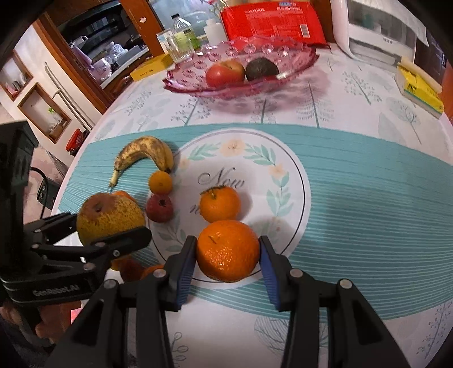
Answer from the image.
Q: The red apple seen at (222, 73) is the target. Which way does the pink bowl seen at (293, 56) have to move in the image to reach it, right or left?
A: left
Q: Which way in the image, up or down, should the robot move the round bright orange seen at (227, 245) to put it at the avocado?
A: up
Q: Moving the pink bowl seen at (293, 56) toward the round bright orange seen at (227, 245): up or down, as seen in the picture?
A: down
Q: In terms of width, is the round bright orange seen at (227, 245) smaller than 9 cm? Reply YES or NO.
A: YES.
Q: Looking at the frame, which way is the round bright orange seen at (227, 245) from the red apple, up or down?
A: down
Q: The round bright orange seen at (227, 245) is fixed. To meet it, should the avocado go farther from the camera or closer to the camera? Reply with one of those two words.
A: closer
Q: Destination is the pink bowl seen at (293, 56). Moving the round bright orange seen at (227, 245) there: closer to the camera or farther from the camera?
A: farther
